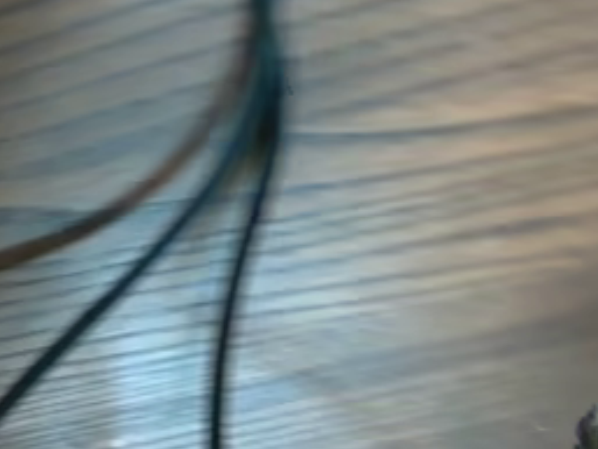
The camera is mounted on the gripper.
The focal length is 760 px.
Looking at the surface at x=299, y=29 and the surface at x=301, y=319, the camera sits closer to the surface at x=299, y=29.
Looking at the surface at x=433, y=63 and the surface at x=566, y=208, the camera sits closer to the surface at x=433, y=63.
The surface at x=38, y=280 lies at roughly 17.4 centimeters from the camera.
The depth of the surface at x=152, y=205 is 17.2 centimeters.
